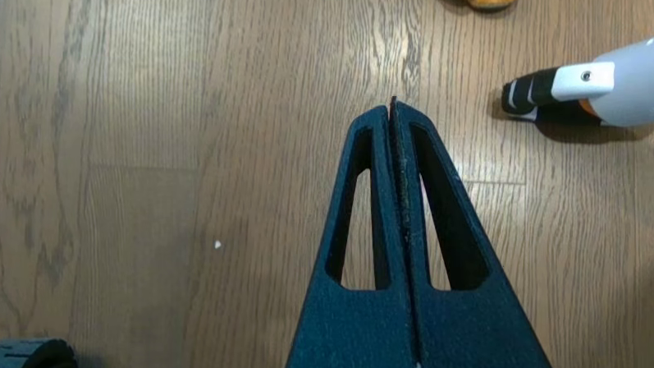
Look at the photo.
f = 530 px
Looking at this photo, would you say pixel (163, 121) is nearer to the camera than pixel (569, 81)?

No.

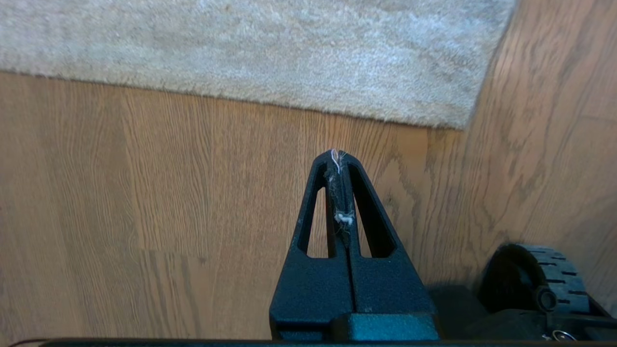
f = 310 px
Looking at this photo, would you say pixel (215, 239) is nearer to the camera than pixel (220, 104)?

No.

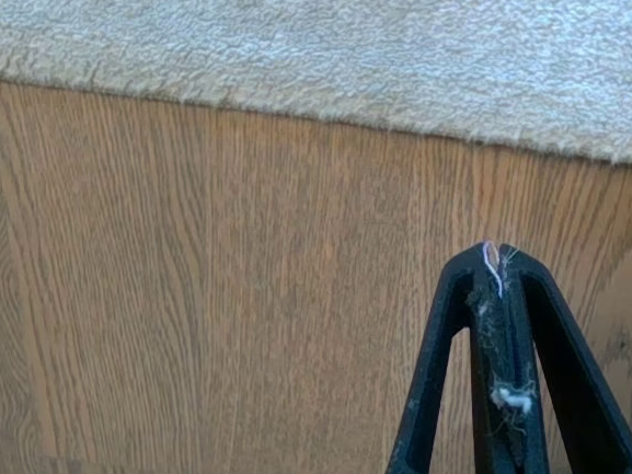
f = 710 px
Looking at this photo, would you say pixel (21, 197) is nearer to the camera than pixel (376, 2)?

No.

